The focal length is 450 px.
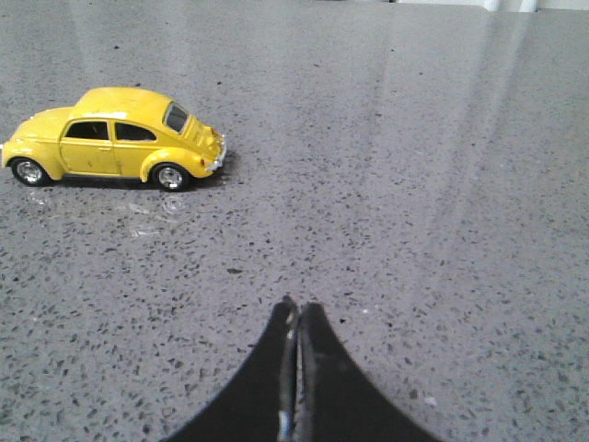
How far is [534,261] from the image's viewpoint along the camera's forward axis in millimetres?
201

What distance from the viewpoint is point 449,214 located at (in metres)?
0.226

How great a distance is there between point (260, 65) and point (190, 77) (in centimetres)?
6.3

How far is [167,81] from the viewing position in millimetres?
344

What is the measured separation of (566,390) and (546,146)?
18.4 cm

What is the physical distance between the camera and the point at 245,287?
18.0 centimetres

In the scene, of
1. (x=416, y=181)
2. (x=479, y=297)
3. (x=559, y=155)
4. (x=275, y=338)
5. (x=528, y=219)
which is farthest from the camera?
(x=559, y=155)

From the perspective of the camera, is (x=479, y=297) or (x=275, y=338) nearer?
(x=275, y=338)

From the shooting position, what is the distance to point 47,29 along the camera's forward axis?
42.9 cm

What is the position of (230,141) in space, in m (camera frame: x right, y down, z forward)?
(-0.041, -0.043, 0.275)

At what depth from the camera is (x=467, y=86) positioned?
366 mm

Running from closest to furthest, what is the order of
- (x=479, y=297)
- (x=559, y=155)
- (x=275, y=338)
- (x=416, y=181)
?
(x=275, y=338) → (x=479, y=297) → (x=416, y=181) → (x=559, y=155)

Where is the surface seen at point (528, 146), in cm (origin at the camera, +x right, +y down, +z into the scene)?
(14.6, -4.1, 28.7)

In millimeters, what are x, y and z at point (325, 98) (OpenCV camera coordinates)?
(20, -84, 334)

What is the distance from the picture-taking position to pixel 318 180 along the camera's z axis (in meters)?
0.244

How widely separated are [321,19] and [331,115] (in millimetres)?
246

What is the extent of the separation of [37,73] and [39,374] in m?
0.275

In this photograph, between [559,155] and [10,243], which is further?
[559,155]

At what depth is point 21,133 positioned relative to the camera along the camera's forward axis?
0.223 metres

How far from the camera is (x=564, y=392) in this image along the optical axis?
0.150 meters

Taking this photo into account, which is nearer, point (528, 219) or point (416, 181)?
point (528, 219)

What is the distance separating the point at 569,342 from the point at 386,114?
19.3 cm

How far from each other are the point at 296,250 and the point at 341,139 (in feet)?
0.358
